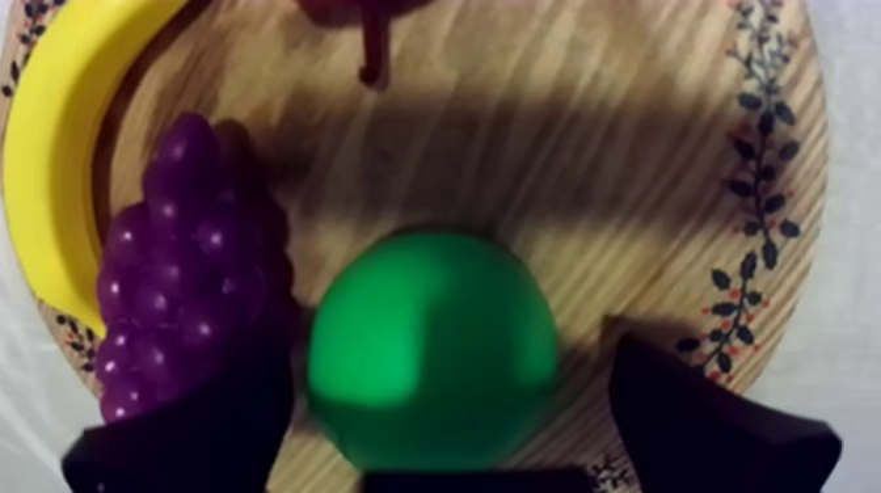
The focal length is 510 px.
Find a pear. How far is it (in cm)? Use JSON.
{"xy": [420, 302], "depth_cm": 11.0}
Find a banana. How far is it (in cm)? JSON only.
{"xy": [67, 143], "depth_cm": 13.6}
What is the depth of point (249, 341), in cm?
13.8
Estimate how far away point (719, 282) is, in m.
0.141
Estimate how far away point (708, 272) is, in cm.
14.2
